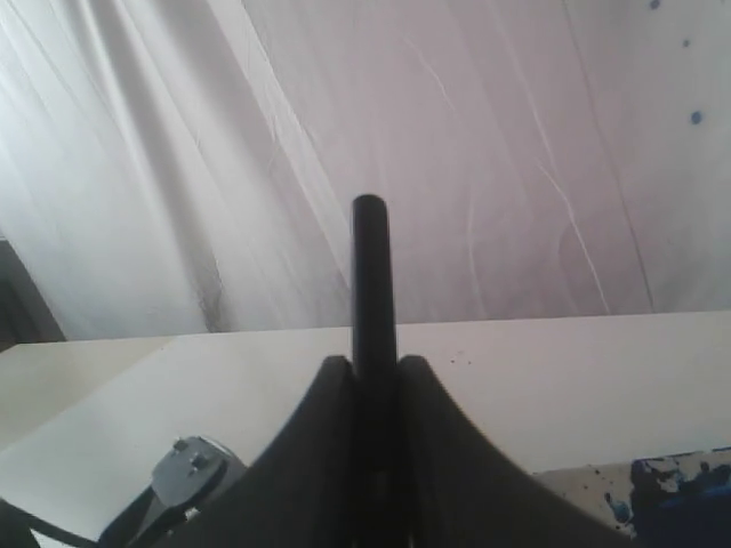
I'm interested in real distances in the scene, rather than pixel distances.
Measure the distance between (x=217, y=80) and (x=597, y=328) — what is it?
0.635 m

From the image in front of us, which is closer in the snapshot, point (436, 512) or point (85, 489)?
point (436, 512)

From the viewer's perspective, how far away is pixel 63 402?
3.230 feet

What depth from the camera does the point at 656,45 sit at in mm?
494

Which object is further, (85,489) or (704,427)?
(85,489)

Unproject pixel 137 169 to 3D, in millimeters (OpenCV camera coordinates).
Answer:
(-446, -158, 1114)

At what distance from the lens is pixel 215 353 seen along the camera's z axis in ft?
2.934

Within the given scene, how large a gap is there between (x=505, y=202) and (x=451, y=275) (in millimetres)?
136

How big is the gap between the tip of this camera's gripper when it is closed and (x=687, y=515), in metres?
0.256

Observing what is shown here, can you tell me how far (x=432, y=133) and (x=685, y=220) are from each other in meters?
0.279

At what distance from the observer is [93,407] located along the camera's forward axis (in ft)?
2.908

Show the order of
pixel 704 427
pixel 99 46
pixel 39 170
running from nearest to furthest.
pixel 704 427, pixel 99 46, pixel 39 170

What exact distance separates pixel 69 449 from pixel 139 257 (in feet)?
1.957

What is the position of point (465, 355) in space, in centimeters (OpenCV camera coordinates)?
(10.0, 10.5, 55.8)

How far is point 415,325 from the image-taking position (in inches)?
26.51

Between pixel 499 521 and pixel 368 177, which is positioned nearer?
pixel 499 521

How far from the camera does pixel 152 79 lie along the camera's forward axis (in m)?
0.947

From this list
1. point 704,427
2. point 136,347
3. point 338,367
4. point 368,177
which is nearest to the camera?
point 338,367

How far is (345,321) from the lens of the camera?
908mm

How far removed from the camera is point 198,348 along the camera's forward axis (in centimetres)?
95.3

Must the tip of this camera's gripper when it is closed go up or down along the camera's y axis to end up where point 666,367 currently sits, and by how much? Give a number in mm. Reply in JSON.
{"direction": "down", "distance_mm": 53}

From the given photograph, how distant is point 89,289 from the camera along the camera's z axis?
1.553m

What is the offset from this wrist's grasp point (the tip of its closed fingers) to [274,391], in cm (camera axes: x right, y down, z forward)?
(-10.6, 13.2, 54.0)

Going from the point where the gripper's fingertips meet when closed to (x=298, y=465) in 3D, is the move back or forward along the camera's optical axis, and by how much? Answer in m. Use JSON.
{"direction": "back", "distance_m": 0.042}

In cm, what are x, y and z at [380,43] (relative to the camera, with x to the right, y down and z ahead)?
(1.9, -23.7, 65.1)

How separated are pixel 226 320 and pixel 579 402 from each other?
0.860 metres

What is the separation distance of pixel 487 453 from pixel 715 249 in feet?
1.780
